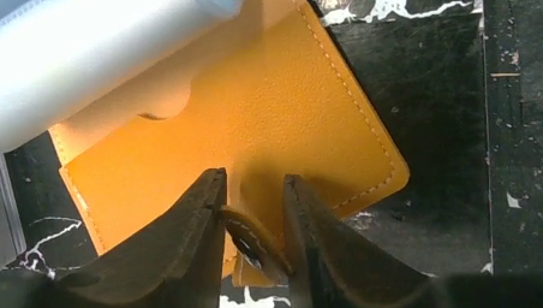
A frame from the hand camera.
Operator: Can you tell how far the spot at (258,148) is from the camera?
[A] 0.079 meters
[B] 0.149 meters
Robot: [B] 0.149 meters
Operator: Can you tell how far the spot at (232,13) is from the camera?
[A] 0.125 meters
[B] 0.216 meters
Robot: [A] 0.125 meters
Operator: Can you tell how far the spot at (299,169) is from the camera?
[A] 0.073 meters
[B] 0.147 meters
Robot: [B] 0.147 meters
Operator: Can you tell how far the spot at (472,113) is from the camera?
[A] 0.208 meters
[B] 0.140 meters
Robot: [B] 0.140 meters
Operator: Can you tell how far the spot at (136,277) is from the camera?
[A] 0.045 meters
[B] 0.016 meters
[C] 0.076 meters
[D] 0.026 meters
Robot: [C] 0.076 meters
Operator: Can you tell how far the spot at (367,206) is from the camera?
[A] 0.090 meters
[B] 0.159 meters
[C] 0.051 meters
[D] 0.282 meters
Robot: [B] 0.159 meters
